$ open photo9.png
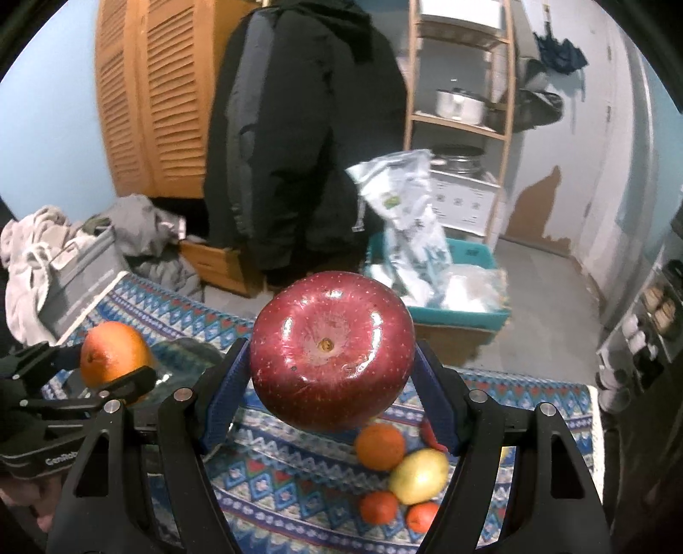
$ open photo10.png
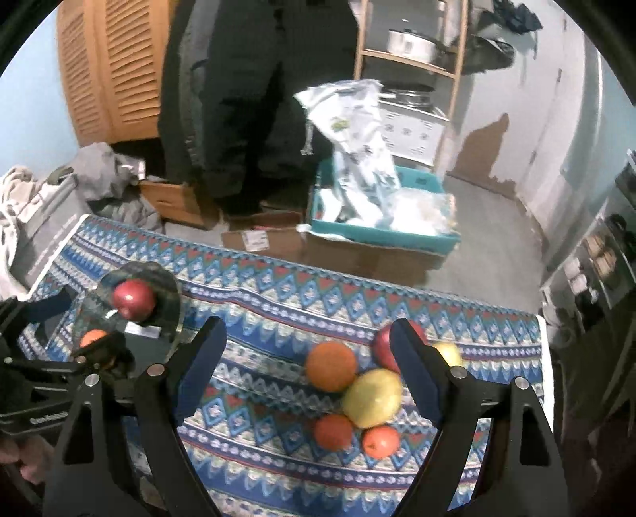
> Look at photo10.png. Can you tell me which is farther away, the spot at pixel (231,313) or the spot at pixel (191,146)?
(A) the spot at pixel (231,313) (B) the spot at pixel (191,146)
(B)
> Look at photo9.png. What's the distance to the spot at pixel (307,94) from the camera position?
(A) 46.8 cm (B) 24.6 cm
(A)
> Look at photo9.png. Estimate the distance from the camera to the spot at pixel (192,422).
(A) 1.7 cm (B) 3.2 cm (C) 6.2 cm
(C)
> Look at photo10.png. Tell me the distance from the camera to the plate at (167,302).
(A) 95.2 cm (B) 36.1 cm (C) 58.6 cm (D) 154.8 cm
(B)
